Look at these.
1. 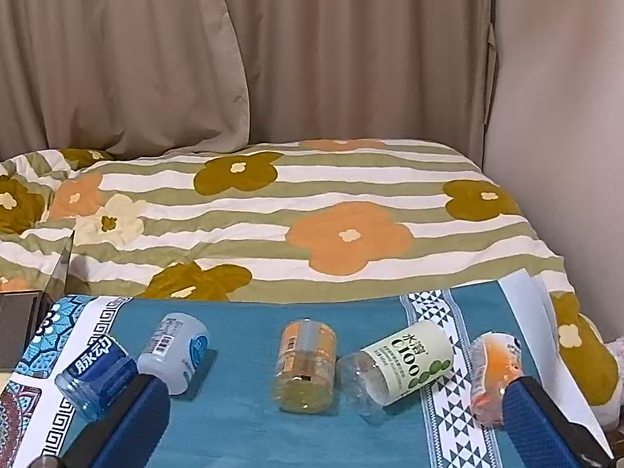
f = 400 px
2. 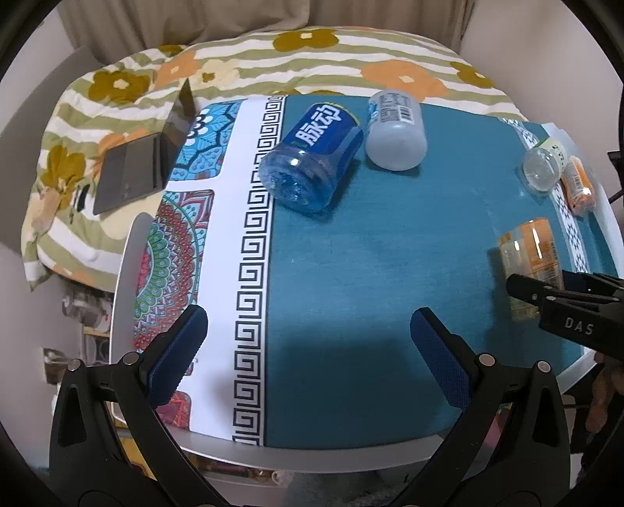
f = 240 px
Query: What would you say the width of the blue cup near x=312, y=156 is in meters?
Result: 0.06
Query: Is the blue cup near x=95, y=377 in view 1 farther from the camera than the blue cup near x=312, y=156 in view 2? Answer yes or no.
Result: Yes
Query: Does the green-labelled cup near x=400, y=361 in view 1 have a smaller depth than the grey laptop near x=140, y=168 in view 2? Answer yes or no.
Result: Yes
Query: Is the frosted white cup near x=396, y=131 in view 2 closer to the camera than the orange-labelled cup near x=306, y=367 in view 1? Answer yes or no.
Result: Yes
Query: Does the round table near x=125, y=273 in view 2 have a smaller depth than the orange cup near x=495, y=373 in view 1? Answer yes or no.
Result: Yes
